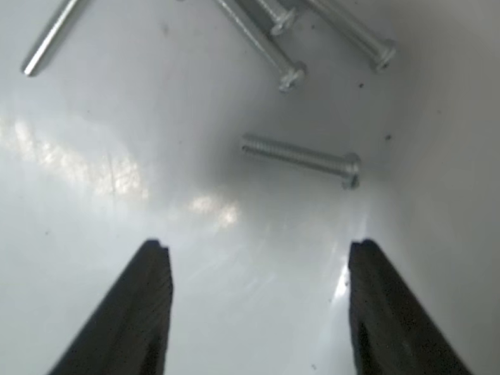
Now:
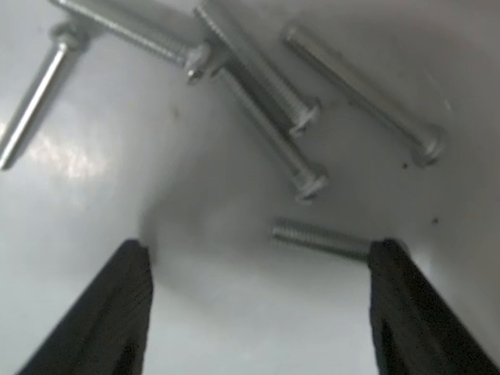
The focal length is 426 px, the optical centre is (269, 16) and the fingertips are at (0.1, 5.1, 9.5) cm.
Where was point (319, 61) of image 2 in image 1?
out of view
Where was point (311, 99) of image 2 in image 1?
[288, 5]
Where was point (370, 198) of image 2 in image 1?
[334, 112]
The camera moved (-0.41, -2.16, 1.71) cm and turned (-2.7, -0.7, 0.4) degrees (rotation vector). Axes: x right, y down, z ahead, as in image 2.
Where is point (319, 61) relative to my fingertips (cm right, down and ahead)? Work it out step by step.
Same point in image 1: out of view, so can't triangulate
Depth by eye ≈ 9.2 cm
Right of the camera = (x - centre x) · depth / focal length = (319 - 269) · 9.2 / 426 = 1.1 cm
Down from the camera = (y - centre y) · depth / focal length = (61 - 16) · 9.2 / 426 = 1.0 cm
From the fingertips = (right, down, depth) - fingertips = (1.1, 1.0, 9.2) - (0.1, 5.1, 9.5) = (1.0, -4.1, -0.3) cm
Would closing now pinch that exact spot? no
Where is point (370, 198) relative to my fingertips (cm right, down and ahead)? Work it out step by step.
Same point in image 1: (334, 112)
Lens distortion: small
Without the rotation = (334, 112) rotated by (2.7, 0.7, -0.4) degrees = (339, 91)
Disparity in y = 91 - 198 = -107 px
Pixels from centre = 91 - 16 = 75 px
Depth = (focal length · move down - pixels from centre · move ahead) / disparity = (426 · (-2.16) - 75 · 1.71) / (-107) = (-920.16 - 128.25) / (-107) = -1048.41 / (-107) = 9.8 cm
Right of the camera ≈ 2.3 cm
Down from the camera ≈ 3.9 cm
From the fingertips = (right, down, depth) - fingertips = (2.3, 3.9, 9.8) - (0.1, 5.1, 9.5) = (2.2, -1.2, 0.3) cm
Would closing now pinch that exact spot? maybe
